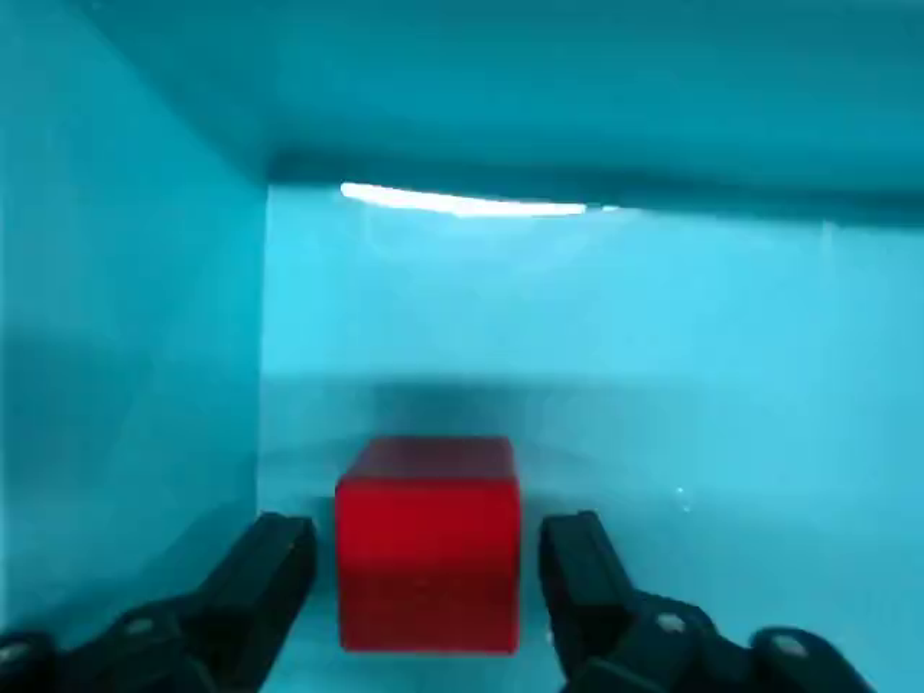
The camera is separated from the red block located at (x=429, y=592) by 14.8 centimeters.
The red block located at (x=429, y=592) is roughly 4.8 centimeters across.
